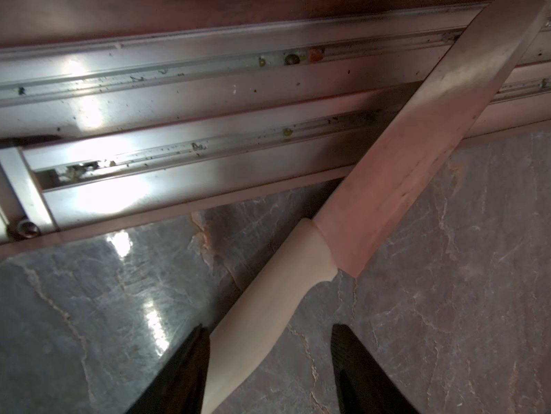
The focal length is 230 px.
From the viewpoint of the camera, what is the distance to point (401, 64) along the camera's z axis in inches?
6.31

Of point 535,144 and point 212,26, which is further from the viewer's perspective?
point 535,144

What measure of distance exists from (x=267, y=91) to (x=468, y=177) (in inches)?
5.28

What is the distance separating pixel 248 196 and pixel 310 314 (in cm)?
8.1

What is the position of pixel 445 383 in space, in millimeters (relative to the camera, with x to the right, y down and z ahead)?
(150, 145, 208)

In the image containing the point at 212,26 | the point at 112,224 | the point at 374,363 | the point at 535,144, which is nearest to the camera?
the point at 374,363

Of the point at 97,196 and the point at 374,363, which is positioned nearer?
the point at 374,363

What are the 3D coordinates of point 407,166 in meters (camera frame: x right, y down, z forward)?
(0.063, -0.018, 0.113)

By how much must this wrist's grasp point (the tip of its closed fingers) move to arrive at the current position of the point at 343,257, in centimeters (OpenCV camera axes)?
(3.6, -2.6, 2.2)

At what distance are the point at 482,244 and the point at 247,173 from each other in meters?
0.17

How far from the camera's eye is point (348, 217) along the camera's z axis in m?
0.12

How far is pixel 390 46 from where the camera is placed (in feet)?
0.51

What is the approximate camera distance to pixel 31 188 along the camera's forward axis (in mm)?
105

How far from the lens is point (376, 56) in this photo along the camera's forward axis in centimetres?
15.5

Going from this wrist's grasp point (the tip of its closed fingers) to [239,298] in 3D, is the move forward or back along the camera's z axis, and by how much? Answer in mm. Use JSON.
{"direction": "forward", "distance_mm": 25}

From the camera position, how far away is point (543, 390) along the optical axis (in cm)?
26.5

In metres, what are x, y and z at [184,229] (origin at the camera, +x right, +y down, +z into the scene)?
(-0.043, 0.010, 0.109)

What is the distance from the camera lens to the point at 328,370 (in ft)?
0.54

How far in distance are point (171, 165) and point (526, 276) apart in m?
0.28

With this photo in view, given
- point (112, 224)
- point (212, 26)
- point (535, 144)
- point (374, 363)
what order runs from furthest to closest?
point (535, 144) → point (212, 26) → point (112, 224) → point (374, 363)

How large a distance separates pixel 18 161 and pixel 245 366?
13.7 centimetres

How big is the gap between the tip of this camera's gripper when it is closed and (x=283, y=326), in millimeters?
27

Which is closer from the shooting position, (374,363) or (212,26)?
(374,363)

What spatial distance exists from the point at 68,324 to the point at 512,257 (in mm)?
288

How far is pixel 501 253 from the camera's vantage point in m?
0.18

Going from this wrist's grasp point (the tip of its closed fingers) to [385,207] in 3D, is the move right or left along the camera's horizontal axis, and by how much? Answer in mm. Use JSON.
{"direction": "right", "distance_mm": 55}

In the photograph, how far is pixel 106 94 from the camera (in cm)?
12.5
